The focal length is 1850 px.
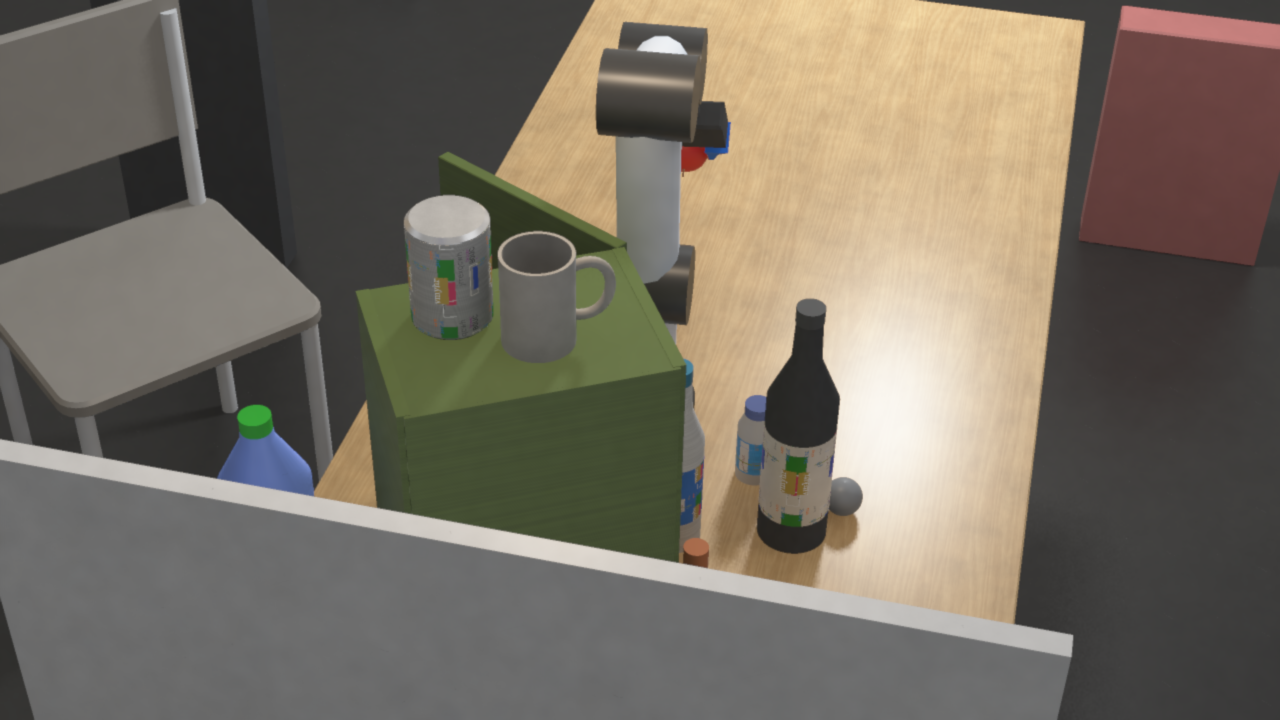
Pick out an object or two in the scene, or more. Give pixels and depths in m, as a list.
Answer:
- bottle (750, 440): 2.036 m
- ball (845, 496): 2.009 m

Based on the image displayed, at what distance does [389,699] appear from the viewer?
1.392 metres

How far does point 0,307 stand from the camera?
291.7 centimetres

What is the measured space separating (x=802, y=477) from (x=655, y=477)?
0.279m

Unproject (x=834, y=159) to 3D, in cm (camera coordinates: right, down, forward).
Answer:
(27.5, -28.3, 261.8)

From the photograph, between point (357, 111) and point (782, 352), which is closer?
point (782, 352)

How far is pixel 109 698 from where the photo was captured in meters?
1.476

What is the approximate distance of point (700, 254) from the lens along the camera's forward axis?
242.9 centimetres

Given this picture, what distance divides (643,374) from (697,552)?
339 mm

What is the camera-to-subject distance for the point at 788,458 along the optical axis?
1.909 metres

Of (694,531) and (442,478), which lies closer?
(442,478)

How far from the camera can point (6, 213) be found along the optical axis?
12.948ft

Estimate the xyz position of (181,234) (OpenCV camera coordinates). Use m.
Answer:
(-0.763, -0.209, 3.084)

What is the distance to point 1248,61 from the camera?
3.591 metres

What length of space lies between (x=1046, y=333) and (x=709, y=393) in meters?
0.441

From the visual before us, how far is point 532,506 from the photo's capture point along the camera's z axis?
65.58 inches

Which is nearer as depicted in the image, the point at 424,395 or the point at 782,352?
the point at 424,395

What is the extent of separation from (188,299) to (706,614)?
187.0 cm
